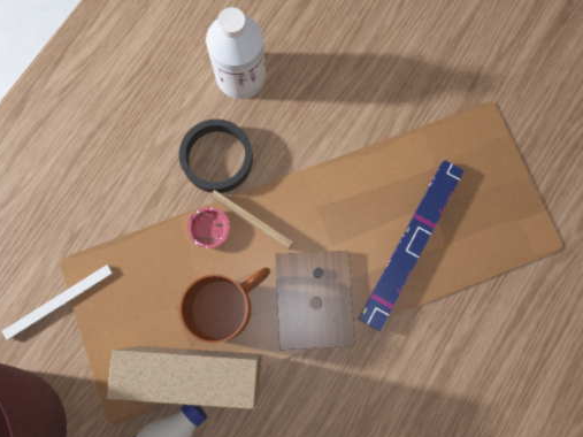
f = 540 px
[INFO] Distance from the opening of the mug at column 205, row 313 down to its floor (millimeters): 68
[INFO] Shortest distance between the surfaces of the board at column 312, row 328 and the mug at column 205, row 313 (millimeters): 17
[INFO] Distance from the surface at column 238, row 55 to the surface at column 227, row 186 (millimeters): 159
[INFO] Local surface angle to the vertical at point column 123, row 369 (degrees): 90
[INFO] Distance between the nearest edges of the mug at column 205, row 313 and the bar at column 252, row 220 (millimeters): 40
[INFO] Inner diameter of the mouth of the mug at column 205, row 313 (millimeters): 71
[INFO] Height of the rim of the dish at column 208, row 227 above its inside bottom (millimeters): 12
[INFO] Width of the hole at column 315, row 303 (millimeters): 16
